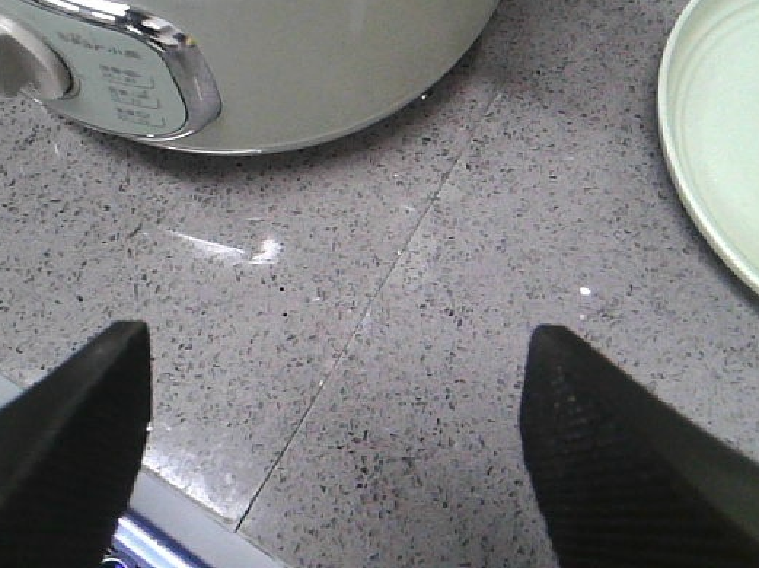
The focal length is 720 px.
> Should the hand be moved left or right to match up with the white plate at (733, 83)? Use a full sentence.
Horizontally, the white plate at (733, 83) is offset from the gripper to the right.
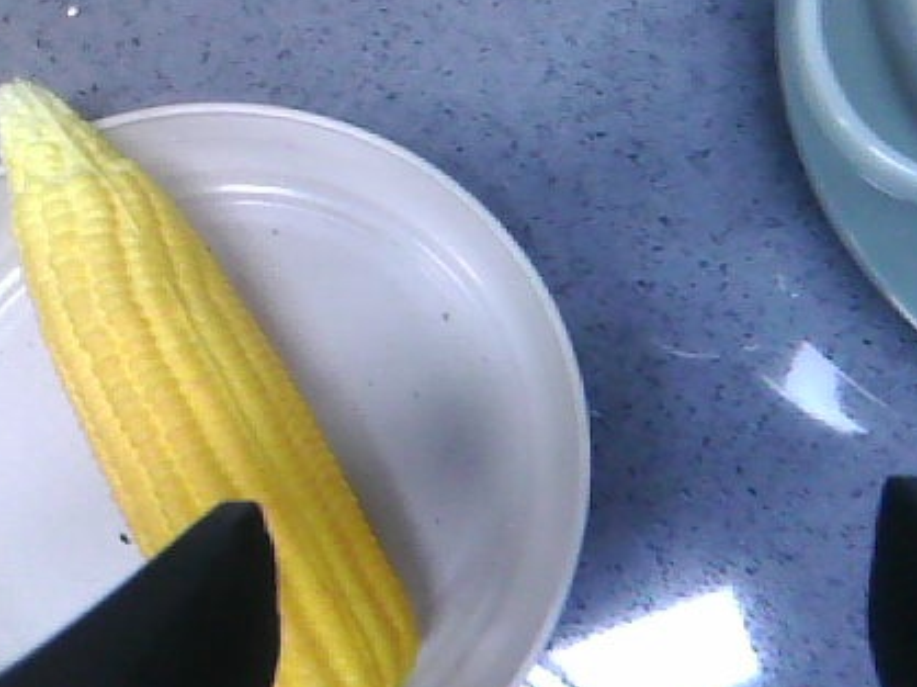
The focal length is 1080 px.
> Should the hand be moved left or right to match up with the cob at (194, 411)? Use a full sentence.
Horizontally, the cob at (194, 411) is offset from the gripper to the left.
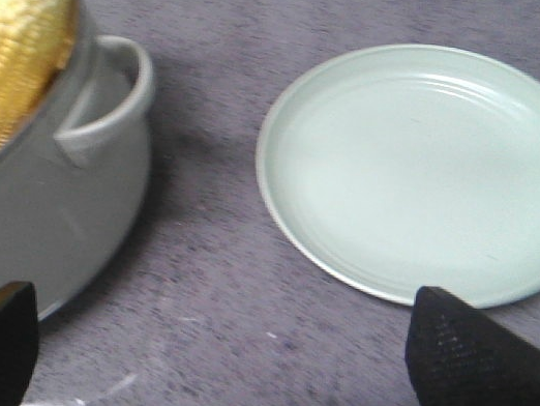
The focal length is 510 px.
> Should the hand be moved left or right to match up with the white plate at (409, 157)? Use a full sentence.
Horizontally, the white plate at (409, 157) is offset from the gripper to the right.
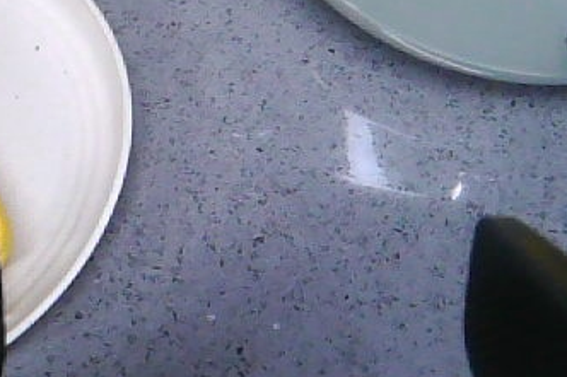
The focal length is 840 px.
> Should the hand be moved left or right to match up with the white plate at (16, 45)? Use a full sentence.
Horizontally, the white plate at (16, 45) is offset from the gripper to the left.
